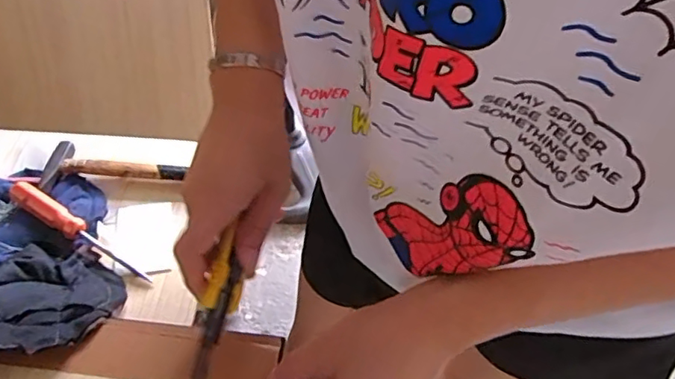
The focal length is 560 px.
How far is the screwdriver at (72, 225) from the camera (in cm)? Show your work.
Edge pixels: (11, 186), (151, 280)
Real size across the line of sight ≈ 16.1 cm
Apparent size = sqrt((151 - 11)^2 + (280 - 186)^2) = 169 px
Depth = focal length * real size / apparent size = 560 * 16.1 / 169 = 53.3 cm
